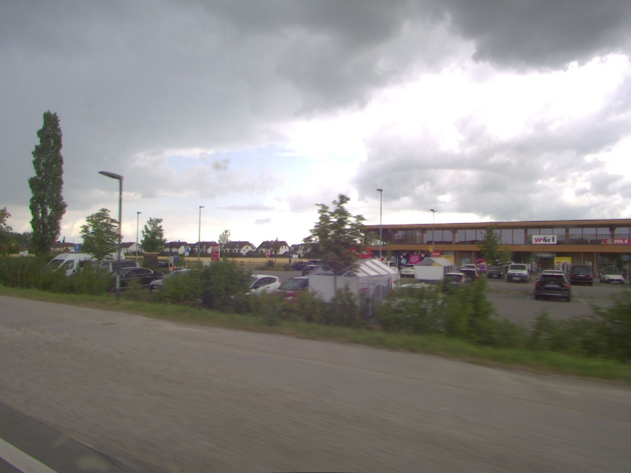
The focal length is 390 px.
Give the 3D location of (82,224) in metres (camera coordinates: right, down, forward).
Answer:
(-12.72, -0.62, 21.10)

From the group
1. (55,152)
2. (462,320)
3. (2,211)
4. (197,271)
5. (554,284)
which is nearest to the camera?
(462,320)

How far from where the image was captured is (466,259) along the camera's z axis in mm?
62592

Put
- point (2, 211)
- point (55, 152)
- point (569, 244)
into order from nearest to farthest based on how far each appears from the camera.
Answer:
1. point (2, 211)
2. point (55, 152)
3. point (569, 244)

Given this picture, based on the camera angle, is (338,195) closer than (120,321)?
No

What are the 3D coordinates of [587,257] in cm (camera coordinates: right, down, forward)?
(3797, 279, 5417)

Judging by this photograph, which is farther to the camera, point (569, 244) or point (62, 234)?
point (569, 244)

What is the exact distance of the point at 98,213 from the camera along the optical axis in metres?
21.6

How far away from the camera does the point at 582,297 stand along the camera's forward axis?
26612 millimetres

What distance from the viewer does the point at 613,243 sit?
51.8 metres

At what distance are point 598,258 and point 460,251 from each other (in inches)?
710

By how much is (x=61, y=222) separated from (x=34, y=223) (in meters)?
2.61

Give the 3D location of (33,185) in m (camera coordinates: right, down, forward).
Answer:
(-31.81, -5.55, 43.73)

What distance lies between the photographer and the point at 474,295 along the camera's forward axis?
10.8 meters

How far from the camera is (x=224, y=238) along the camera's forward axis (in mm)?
67013

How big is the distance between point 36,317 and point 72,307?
6.97ft

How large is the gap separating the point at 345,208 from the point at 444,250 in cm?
5222

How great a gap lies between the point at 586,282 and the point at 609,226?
28.8 meters

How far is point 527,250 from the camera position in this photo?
5690cm

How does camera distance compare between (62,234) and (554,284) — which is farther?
(62,234)

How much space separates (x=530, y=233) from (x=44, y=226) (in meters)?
69.9

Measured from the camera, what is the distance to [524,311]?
19156 mm

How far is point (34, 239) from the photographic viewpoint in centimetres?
4341
